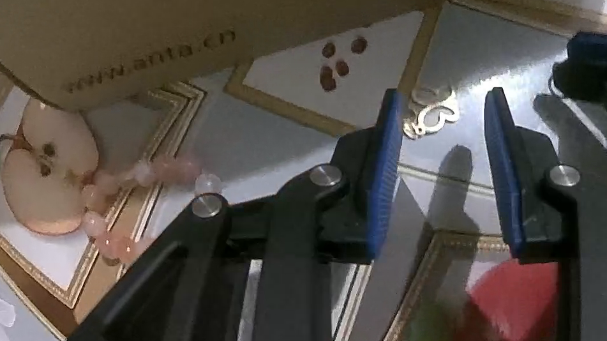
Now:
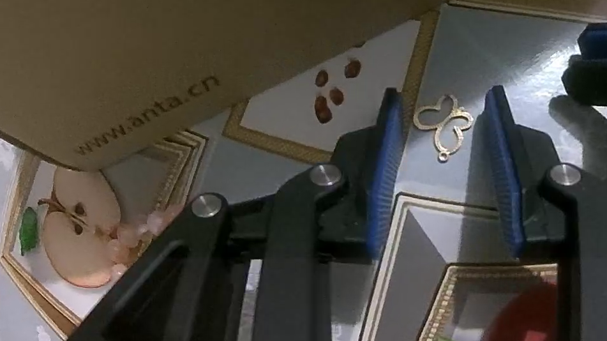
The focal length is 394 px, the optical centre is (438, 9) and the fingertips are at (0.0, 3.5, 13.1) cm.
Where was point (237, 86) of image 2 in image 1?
[248, 45]
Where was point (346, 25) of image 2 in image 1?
[359, 5]
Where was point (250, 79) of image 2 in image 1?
[263, 40]
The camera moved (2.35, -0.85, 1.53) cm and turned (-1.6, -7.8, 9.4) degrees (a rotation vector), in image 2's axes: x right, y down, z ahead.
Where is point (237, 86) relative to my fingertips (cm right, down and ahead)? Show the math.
Same point in image 1: (248, 45)
Lens distortion: too large to triangulate
Depth ≈ 12.4 cm
Right of the camera ≈ -7.1 cm
Down from the camera ≈ 2.7 cm
Offset = (right, down, depth) - fingertips = (-7.1, 2.7, 12.4) - (0.0, 3.5, 13.1) = (-7.1, -0.8, -0.7) cm
Between the fingers? no
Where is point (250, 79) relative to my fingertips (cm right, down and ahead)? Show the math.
Same point in image 1: (263, 40)
Lens distortion: too large to triangulate
Depth ≈ 12.5 cm
Right of the camera ≈ -6.6 cm
Down from the camera ≈ 2.4 cm
Offset = (right, down, depth) - fingertips = (-6.6, 2.4, 12.5) - (0.0, 3.5, 13.1) = (-6.6, -1.1, -0.6) cm
Between the fingers? no
